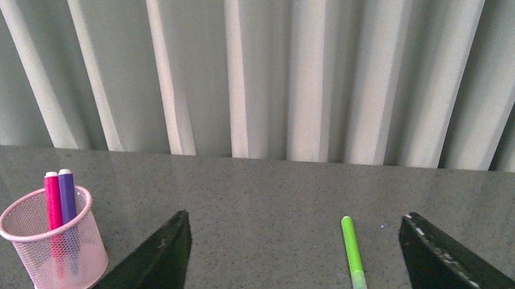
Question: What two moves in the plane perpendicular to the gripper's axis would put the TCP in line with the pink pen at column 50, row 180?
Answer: left: 9.7 in; down: 6.1 in

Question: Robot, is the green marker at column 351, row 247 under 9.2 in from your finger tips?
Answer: no

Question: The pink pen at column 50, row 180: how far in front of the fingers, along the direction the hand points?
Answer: 9.2 in

